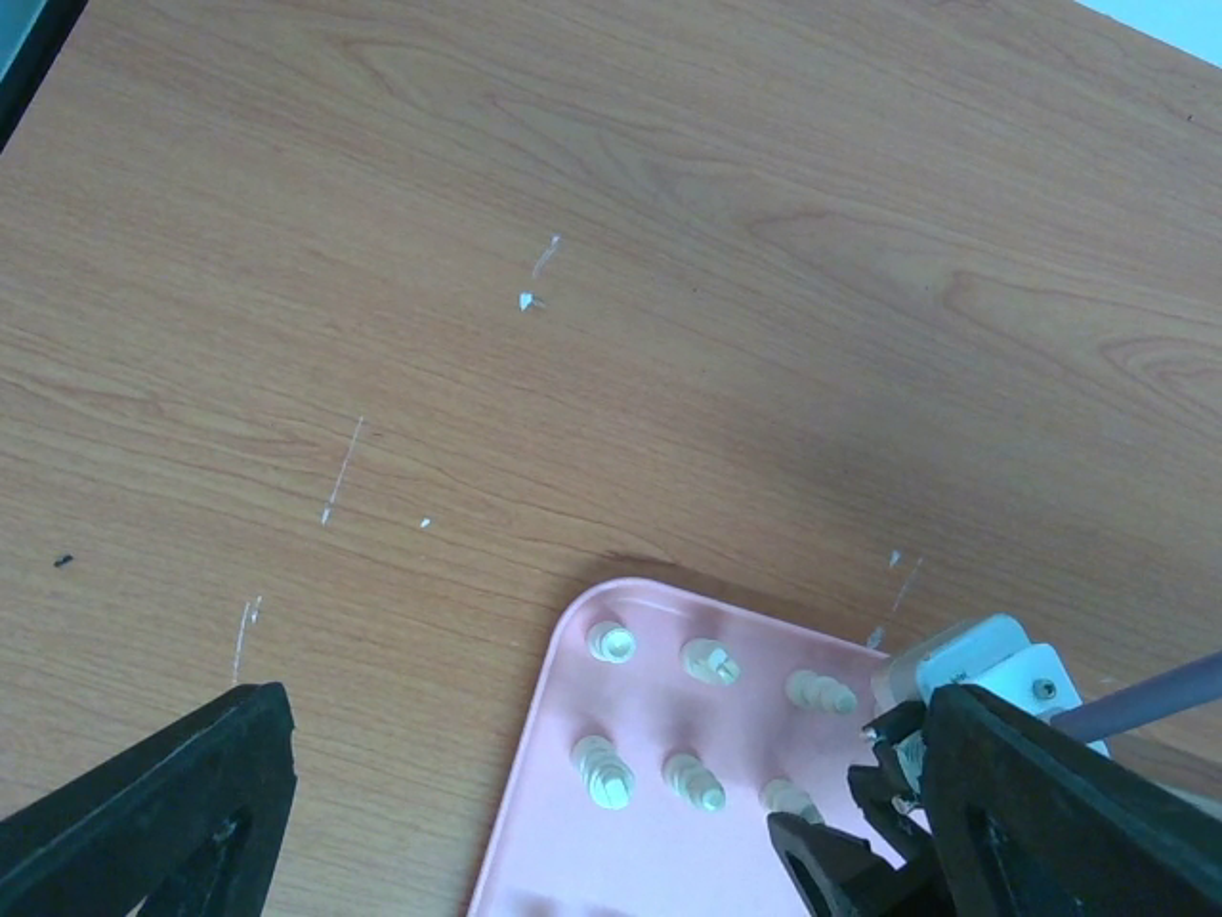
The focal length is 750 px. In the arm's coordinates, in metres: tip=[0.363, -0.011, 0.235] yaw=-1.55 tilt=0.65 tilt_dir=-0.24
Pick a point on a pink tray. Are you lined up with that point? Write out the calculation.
Pink tray: at (566, 858)
Spot straight below the gripper: (509, 646)
Offset right in the picture ~ 0.024 m
Offset up in the picture ~ -0.083 m
Picture right, in the arm's axes = (cos(yaw), sin(yaw)) = (cos(-1.55), sin(-1.55)) = (0.021, -1.000)
Picture up, in the arm's axes = (-sin(yaw), cos(yaw)) = (1.000, 0.021)
Move = offset right * picture right + offset up * picture up = 0.024 * (0.021, -1.000) + (-0.083) * (1.000, 0.021) = (-0.082, -0.026) m
New position = tip + move = (0.363, -0.011) + (-0.082, -0.026) = (0.281, -0.037) m
Distance to move = sqrt((-0.082)**2 + (-0.026)**2) = 0.086 m
Lined up (within 0.02 m)? 0.086 >= 0.02, so no
